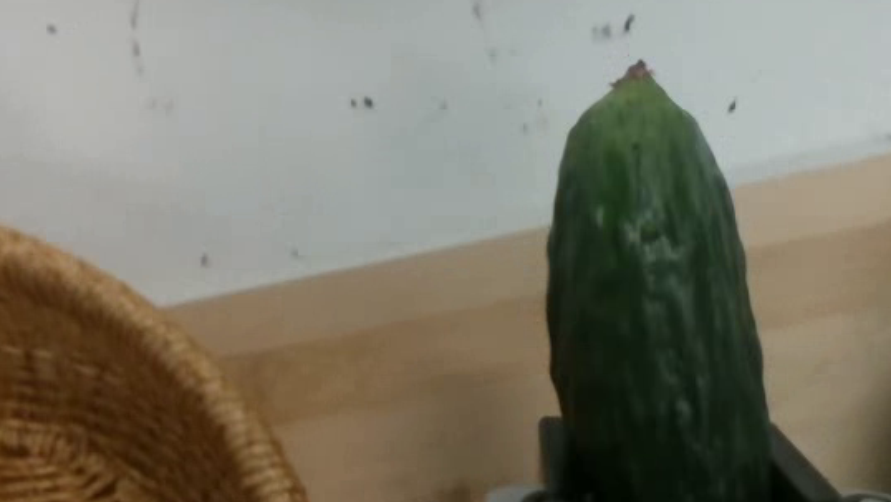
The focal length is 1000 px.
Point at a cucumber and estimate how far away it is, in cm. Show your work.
Position in the image: (653, 335)
Endpoints: (550, 360), (758, 338)
Span in the image = sqrt((758 - 550)^2 + (360 - 338)^2) = 209 px
True span ≈ 3.1 cm
Distance = focal length * true span / span in the image = 1000 * 3.1 / 209 = 14.8 cm
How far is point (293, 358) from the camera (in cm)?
29.1
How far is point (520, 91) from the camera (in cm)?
32.7
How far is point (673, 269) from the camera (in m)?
0.140
